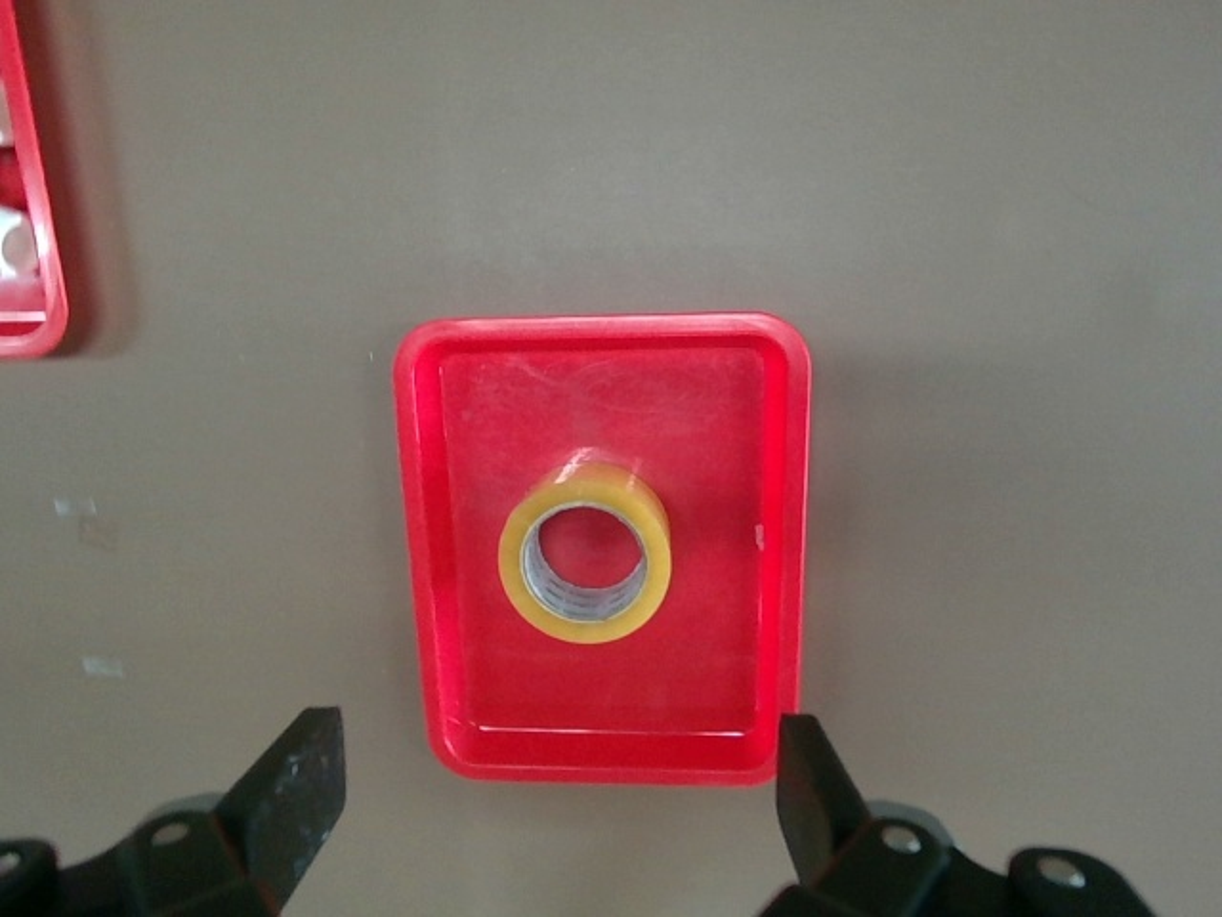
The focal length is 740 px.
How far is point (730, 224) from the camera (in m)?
0.467
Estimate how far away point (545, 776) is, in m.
0.539
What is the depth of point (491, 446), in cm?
51.2
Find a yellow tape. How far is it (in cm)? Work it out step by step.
Position in the image: (569, 612)
Edges: (585, 463), (585, 642)
Size in pixels = 642 - 463 = 179 px
True size ≈ 11.9 cm
Depth = focal length × true size / size in pixels = 740 × 11.9 / 179 = 49.2 cm
